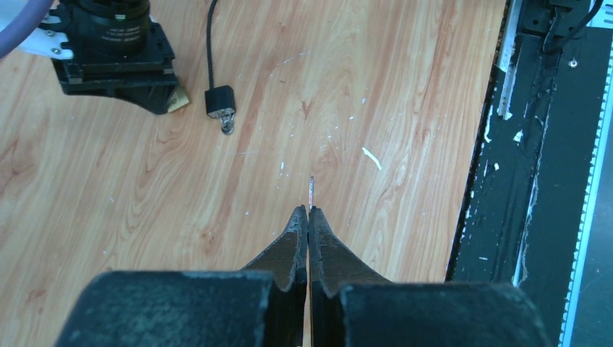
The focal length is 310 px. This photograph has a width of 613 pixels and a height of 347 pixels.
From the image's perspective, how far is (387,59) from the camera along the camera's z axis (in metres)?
0.383

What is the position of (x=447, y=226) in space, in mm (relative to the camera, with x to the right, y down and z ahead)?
(153, 56, 351)

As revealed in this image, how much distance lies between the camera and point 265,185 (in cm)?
37.5

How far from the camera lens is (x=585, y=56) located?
36.0cm

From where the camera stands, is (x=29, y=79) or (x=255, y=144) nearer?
(x=255, y=144)

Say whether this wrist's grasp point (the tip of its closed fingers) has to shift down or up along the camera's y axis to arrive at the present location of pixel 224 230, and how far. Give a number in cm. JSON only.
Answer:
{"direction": "down", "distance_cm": 4.7}

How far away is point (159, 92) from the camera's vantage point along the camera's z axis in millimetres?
344

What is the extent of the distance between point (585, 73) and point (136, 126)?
1.788 ft

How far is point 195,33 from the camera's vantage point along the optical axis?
408mm

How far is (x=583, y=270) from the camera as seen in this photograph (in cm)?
33.1

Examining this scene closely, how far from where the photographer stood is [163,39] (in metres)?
0.319

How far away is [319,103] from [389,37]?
0.121 m

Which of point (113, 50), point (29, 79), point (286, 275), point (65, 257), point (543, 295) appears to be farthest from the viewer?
point (29, 79)

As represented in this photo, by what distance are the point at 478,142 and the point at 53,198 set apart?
53.0 cm

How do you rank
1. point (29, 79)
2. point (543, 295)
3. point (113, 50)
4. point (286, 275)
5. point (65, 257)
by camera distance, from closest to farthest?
point (286, 275) → point (113, 50) → point (543, 295) → point (65, 257) → point (29, 79)

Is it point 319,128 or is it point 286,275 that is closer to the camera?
point 286,275

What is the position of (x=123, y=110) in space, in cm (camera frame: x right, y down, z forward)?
(-24.5, -8.6, 40.2)

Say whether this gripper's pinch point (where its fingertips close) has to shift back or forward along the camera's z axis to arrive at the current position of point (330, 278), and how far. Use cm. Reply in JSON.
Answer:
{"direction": "back", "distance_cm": 7.9}

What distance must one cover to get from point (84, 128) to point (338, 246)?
44.1 centimetres

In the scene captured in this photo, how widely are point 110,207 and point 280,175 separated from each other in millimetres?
218

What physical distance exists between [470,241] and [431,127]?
13.6 cm

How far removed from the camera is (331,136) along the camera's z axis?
14.79 inches

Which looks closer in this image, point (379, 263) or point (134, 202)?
point (379, 263)

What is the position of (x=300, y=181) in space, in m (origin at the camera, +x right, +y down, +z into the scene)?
(-0.014, 0.006, 0.372)

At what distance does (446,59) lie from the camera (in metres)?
0.377

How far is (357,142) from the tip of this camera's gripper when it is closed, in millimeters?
237

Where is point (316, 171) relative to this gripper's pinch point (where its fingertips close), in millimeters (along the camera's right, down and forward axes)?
(6, -23, 222)
